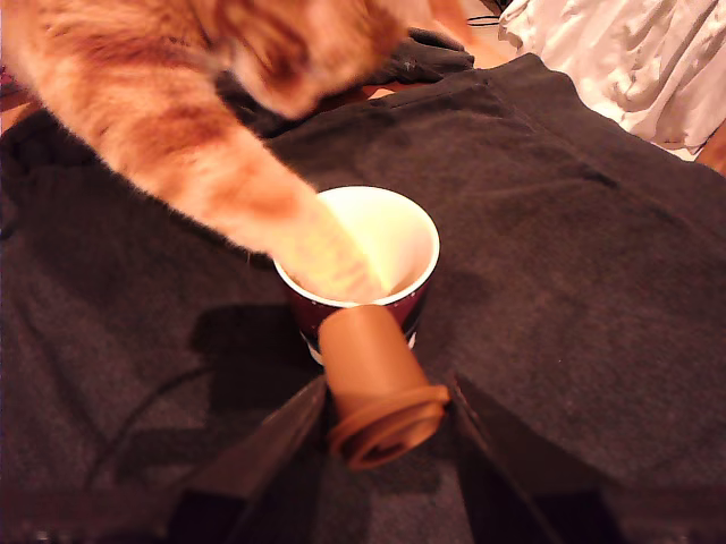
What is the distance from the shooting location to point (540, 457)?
0.277 ft

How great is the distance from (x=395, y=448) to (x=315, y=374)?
0.174m

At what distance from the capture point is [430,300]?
32.1 centimetres

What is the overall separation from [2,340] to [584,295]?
0.348 meters

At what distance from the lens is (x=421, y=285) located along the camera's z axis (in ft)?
0.769

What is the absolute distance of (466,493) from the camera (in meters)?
0.108

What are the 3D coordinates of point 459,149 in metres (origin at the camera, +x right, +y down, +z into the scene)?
(0.076, -0.104, 0.416)

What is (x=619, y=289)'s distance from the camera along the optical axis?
0.326 m

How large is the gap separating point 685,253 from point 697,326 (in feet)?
0.192

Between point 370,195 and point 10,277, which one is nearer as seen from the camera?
point 370,195

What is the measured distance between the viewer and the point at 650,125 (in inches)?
21.86

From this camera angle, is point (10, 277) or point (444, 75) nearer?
point (10, 277)

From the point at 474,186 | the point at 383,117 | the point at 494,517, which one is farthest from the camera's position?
the point at 383,117

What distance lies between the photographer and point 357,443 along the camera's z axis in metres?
0.112

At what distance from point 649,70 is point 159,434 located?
1.885ft

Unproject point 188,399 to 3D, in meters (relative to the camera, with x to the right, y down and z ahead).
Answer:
(-0.096, 0.067, 0.279)

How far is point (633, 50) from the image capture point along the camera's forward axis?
22.33 inches

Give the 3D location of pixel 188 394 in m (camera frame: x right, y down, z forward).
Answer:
(-0.097, 0.065, 0.280)

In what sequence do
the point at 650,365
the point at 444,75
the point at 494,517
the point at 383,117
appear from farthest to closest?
the point at 444,75 > the point at 383,117 > the point at 650,365 > the point at 494,517

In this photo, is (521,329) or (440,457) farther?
(521,329)

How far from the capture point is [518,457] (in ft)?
0.278

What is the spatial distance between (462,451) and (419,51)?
0.439 metres

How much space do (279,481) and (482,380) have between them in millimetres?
220
